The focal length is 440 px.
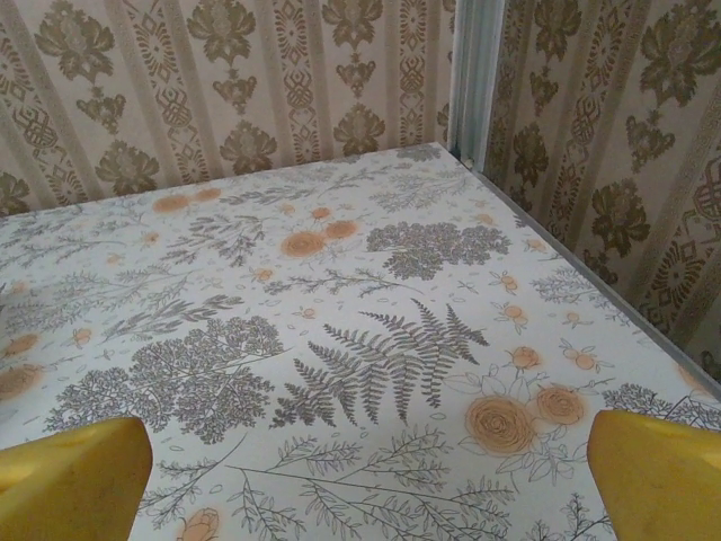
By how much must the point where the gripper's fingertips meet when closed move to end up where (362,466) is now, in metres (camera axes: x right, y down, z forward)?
(-0.002, 0.075, 0.154)

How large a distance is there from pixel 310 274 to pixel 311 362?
0.320ft

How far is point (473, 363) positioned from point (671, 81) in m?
0.249

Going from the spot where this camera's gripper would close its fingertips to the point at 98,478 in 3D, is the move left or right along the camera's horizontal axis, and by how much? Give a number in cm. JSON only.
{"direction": "left", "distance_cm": 4.8}

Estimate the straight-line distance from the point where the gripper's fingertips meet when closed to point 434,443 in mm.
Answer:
179

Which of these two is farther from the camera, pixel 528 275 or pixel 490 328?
pixel 528 275

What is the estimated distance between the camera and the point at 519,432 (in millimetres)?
258

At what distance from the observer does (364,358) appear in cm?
30.7

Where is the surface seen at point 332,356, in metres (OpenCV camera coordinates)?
(-0.022, 0.061, 0.310)

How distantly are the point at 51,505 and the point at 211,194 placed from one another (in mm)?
471

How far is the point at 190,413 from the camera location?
279 mm

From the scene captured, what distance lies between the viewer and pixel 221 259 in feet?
1.328

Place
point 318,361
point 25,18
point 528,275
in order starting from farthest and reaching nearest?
point 25,18 > point 528,275 > point 318,361

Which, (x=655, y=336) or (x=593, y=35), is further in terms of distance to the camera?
(x=593, y=35)

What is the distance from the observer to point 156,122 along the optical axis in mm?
493

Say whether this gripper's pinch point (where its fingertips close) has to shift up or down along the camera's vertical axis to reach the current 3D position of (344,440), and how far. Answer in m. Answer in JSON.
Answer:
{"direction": "down", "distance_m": 0.065}

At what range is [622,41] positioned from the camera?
0.347 m

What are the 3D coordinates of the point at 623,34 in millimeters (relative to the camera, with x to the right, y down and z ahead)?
(206, -187, 345)

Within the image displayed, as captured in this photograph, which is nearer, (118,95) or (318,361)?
(318,361)

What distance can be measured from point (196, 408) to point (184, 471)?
42 millimetres

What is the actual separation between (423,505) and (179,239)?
0.334 metres

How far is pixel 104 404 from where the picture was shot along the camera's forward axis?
0.287 metres

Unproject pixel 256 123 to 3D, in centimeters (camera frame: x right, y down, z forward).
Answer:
(-12.9, -17.6, 52.6)

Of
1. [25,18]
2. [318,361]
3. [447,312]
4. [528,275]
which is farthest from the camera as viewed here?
[25,18]

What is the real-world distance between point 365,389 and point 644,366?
186 millimetres

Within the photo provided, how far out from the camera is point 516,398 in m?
0.276

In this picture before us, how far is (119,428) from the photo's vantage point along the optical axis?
0.278ft
